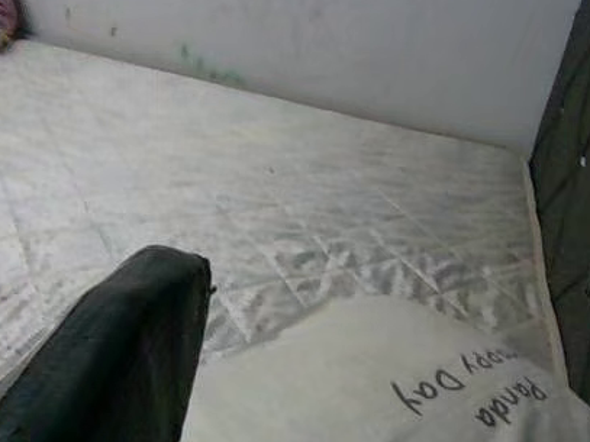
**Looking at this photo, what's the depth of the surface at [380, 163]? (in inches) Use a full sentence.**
The surface at [380, 163] appears at a camera distance of 43.9 in.

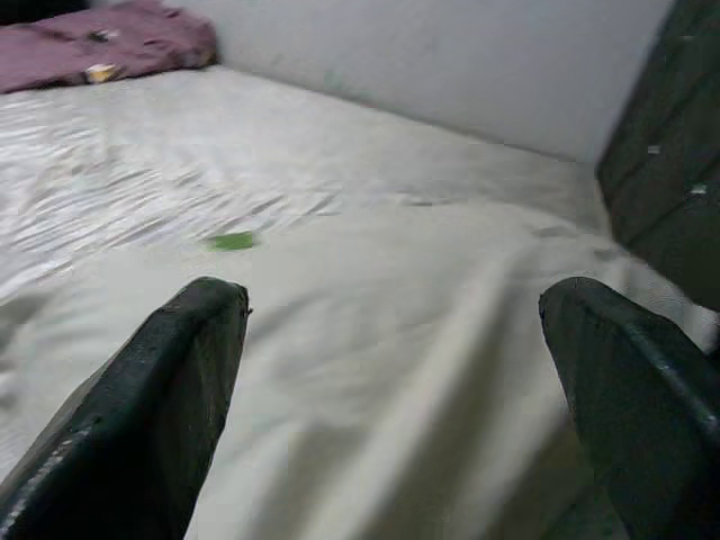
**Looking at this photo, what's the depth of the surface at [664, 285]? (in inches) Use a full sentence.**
The surface at [664, 285] appears at a camera distance of 15.3 in.

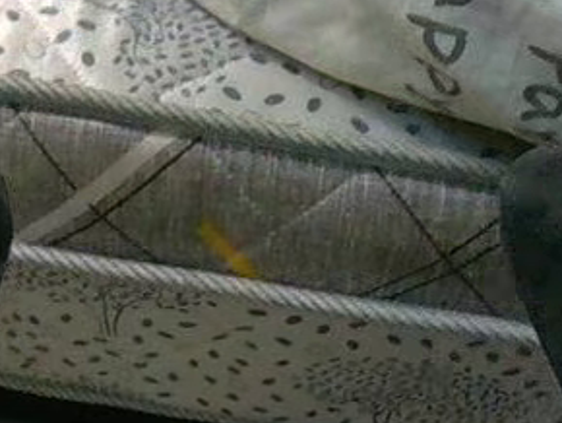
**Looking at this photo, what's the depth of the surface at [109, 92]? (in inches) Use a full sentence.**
The surface at [109, 92] appears at a camera distance of 11.9 in.

